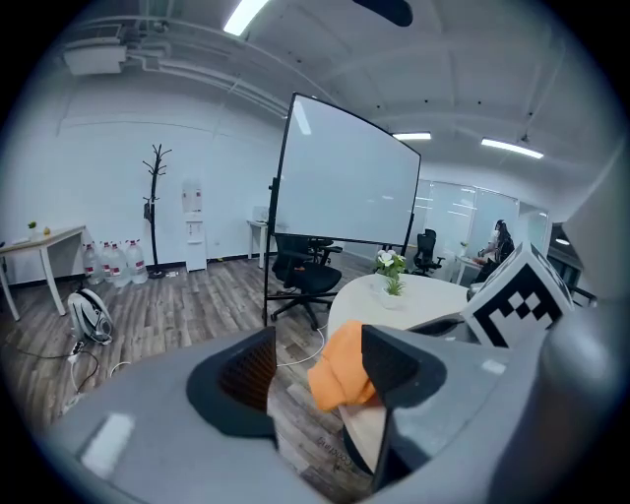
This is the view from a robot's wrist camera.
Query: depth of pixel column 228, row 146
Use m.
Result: Its depth is about 1.83 metres.
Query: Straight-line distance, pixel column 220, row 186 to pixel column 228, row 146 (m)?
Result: About 0.68 metres apart.
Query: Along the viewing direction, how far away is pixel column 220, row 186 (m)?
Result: It's roughly 1.94 metres from the lens.
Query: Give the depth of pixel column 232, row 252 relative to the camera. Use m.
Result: Roughly 2.40 metres.
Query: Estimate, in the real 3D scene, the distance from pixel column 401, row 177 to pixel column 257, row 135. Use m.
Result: The distance is about 2.48 metres.
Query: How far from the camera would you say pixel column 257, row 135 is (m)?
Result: Close to 2.07 metres.
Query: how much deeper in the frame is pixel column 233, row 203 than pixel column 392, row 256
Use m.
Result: It's 1.70 metres farther away.
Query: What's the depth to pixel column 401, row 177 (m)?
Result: That's 1.04 metres.
